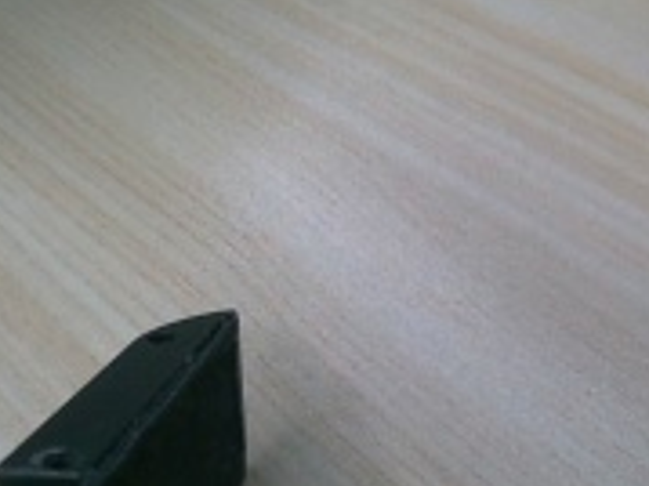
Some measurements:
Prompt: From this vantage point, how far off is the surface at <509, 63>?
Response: roughly 14.1 cm

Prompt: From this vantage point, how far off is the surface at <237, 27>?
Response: roughly 15.4 cm

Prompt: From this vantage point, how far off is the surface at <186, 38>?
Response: roughly 15.4 cm

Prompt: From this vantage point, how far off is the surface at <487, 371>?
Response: roughly 10.9 cm

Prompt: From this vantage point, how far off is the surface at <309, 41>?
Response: roughly 15.0 cm

